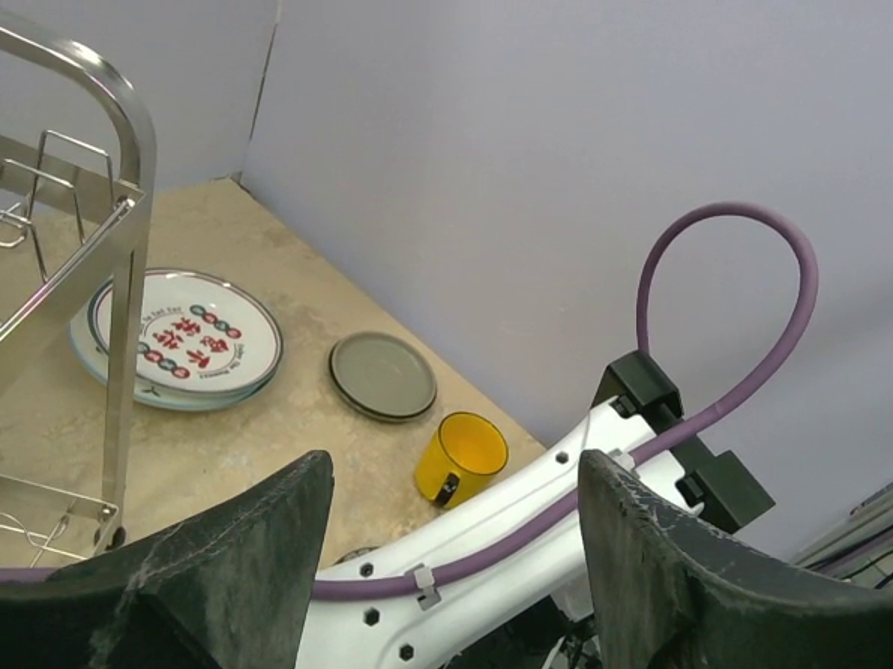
Q: What advance is still needed to bring the fingertips level with the rack at (105,203)? Roughly is fine.
A: roughly 173 millimeters
Q: How far across, left or right, is the rack at (105,203) from the jaws? Roughly is fine.
A: 181 millimeters left
